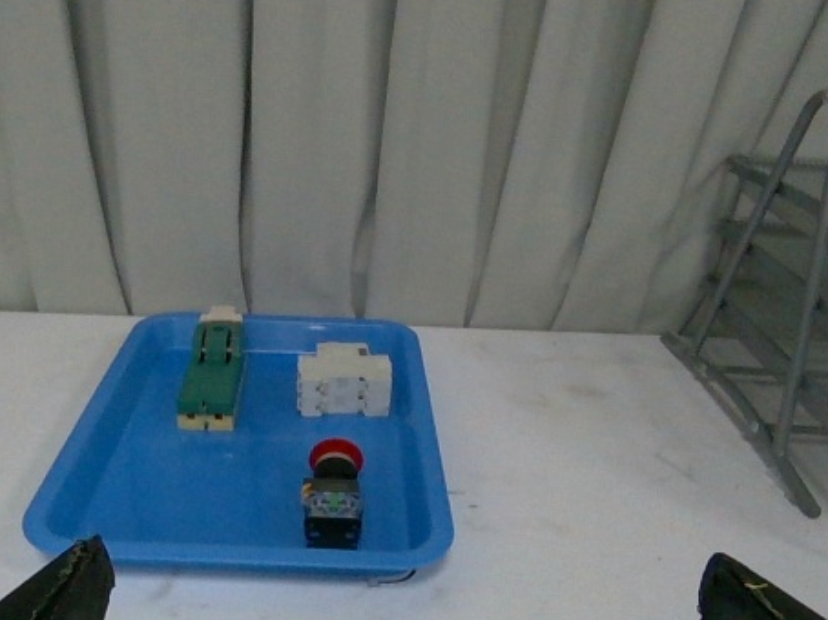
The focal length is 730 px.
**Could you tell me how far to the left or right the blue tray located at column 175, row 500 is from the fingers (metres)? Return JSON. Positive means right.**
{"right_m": -0.114}

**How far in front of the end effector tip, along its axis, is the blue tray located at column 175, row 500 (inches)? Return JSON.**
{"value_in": 12.8}

